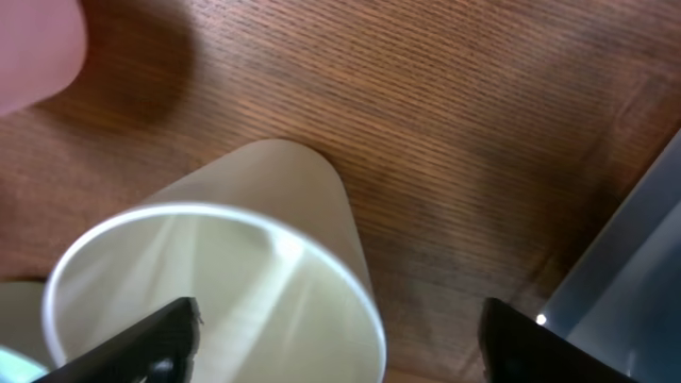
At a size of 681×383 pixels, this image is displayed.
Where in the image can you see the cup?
(341,346)

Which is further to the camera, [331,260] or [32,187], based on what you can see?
[32,187]

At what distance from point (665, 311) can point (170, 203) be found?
0.703ft

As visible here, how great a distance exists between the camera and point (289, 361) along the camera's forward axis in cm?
11.4

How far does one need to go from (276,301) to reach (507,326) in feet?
0.29

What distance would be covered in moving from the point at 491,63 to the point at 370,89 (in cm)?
4.6

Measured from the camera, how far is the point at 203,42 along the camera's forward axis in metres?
0.13

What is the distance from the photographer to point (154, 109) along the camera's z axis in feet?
0.46

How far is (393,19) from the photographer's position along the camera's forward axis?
124 millimetres

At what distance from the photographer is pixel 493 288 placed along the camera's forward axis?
171 millimetres

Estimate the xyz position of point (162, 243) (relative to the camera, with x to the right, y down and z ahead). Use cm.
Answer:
(-5.9, 1.7, 11.3)

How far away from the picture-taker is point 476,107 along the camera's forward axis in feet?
0.45

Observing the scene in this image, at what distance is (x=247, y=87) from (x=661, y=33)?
0.501 feet

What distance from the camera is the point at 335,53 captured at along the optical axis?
5.10 inches

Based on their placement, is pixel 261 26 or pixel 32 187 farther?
pixel 32 187

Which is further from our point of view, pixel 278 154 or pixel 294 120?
pixel 294 120

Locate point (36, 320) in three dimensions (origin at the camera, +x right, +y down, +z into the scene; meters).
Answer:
(-0.139, 0.059, 0.156)

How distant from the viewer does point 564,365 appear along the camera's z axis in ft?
0.20
